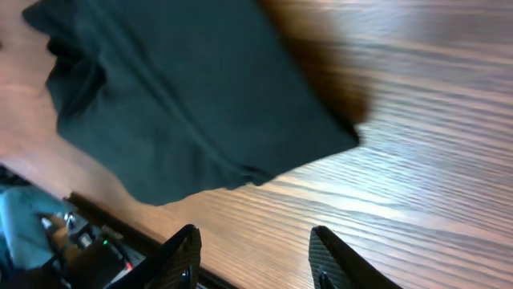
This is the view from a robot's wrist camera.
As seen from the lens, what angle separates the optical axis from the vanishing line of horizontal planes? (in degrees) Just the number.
48
